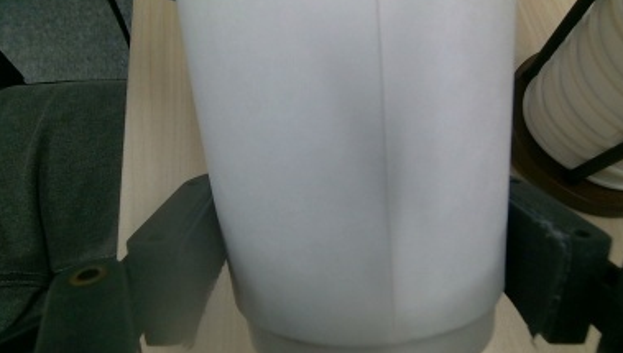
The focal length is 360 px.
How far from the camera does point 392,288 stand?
66mm

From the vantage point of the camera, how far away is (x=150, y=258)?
0.068 m

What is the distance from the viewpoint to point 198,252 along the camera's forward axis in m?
0.076

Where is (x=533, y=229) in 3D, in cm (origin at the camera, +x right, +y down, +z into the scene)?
(4.7, 1.1, 7.5)

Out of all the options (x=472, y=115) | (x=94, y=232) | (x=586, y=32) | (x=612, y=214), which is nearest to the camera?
(x=472, y=115)

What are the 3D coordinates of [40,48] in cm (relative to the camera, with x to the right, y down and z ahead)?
(-87.1, -41.2, 114.7)

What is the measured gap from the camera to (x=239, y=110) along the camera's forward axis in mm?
63

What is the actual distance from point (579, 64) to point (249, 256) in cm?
17.1

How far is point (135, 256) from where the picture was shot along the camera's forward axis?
0.225 ft

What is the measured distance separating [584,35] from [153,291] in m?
0.195

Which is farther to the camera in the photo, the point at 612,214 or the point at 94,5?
the point at 94,5

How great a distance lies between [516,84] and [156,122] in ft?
0.701

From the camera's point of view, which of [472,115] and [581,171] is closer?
[472,115]

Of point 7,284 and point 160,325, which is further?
point 7,284

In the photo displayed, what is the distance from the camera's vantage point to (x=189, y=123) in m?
0.213

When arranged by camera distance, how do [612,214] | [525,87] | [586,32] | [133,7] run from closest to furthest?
[586,32], [612,214], [525,87], [133,7]

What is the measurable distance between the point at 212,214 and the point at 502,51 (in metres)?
0.068

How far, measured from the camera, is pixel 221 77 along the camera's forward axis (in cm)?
6.3

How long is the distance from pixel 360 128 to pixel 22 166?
0.311 meters

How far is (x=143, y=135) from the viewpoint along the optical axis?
8.30 inches

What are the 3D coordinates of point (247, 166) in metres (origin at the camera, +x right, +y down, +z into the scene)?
(-0.012, -0.002, 0.066)

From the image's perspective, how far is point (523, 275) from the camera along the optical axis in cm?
7.9

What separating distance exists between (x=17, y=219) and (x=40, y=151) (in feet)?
0.173
